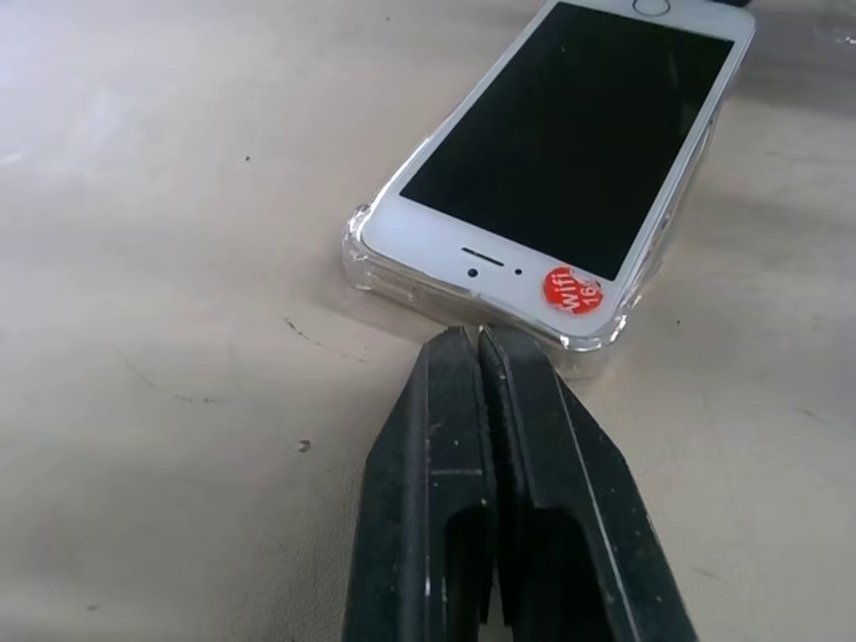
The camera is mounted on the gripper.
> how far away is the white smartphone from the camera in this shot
In this image, the depth of the white smartphone is roughly 4.4 in.
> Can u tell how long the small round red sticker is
At its longest, the small round red sticker measures roughly 0.4 in.
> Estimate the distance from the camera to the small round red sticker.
The camera is separated from the small round red sticker by 4.0 in.
